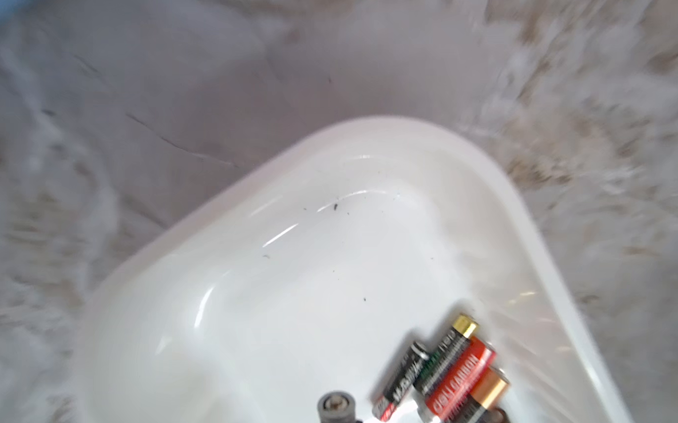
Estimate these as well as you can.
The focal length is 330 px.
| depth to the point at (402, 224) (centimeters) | 16 |
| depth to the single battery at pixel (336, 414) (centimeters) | 9 |
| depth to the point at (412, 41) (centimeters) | 17 |
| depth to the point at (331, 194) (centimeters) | 16 |
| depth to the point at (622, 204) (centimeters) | 17 |
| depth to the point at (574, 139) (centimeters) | 17 |
